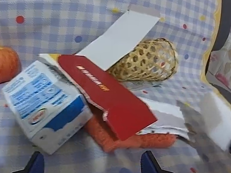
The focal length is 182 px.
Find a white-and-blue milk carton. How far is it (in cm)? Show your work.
Position in the image: (46, 102)
Edge pixels: (20, 127), (69, 82)
Span in pixels = √((69 - 20)² + (127 - 82)²) = 67 px
Real span ≈ 6.9 cm
Depth = focal length × real span / span in pixels = 182 × 6.9 / 67 = 18.7 cm
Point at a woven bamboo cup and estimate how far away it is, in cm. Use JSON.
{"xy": [146, 60], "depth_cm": 29.4}
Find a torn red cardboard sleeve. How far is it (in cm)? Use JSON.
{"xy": [111, 97], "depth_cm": 19.1}
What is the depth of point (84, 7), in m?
0.288
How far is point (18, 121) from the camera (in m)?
0.174
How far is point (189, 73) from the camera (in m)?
0.440
